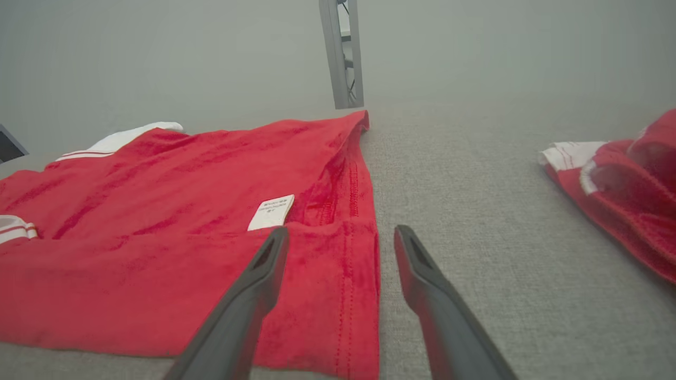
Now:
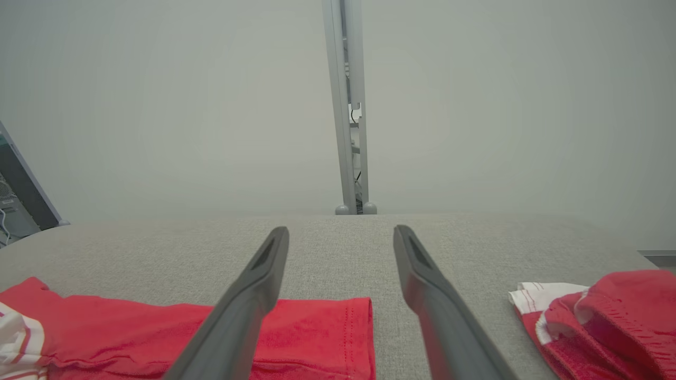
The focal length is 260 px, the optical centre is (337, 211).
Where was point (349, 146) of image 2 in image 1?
[337, 38]
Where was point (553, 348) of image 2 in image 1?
[602, 196]
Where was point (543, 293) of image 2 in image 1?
[581, 149]
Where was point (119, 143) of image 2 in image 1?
[68, 59]
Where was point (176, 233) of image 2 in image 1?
hidden
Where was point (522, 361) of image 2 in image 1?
[559, 219]
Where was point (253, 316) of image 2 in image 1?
on the gripper
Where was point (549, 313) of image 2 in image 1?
[599, 157]
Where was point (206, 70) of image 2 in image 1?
out of view
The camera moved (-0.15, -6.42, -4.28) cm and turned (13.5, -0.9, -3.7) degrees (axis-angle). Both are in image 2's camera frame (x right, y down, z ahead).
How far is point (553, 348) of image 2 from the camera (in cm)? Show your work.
In image 1: (602, 196)
Lens distortion: too large to triangulate
Depth ≈ 18.2 cm
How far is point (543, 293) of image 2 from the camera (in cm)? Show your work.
In image 1: (581, 149)
Lens distortion: too large to triangulate
Depth ≈ 22.7 cm
